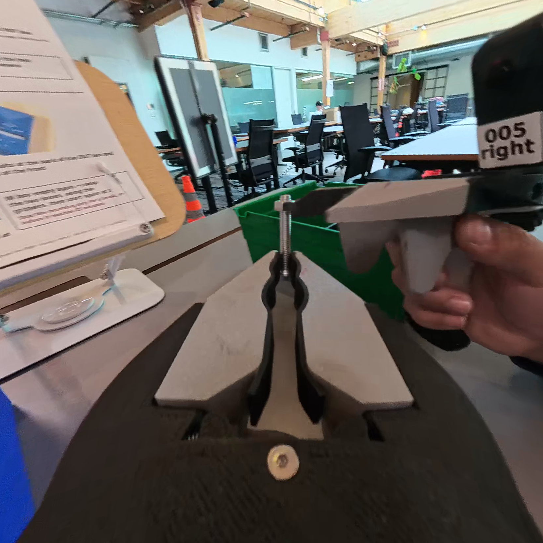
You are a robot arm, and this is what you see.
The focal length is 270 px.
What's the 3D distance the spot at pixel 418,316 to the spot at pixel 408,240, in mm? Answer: 93mm
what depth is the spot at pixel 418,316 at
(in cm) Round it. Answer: 19cm
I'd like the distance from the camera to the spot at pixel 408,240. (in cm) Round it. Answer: 12cm
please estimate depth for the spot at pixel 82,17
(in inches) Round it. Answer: 202in
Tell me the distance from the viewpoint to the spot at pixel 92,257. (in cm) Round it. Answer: 30cm
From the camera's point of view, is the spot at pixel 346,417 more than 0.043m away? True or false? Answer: true
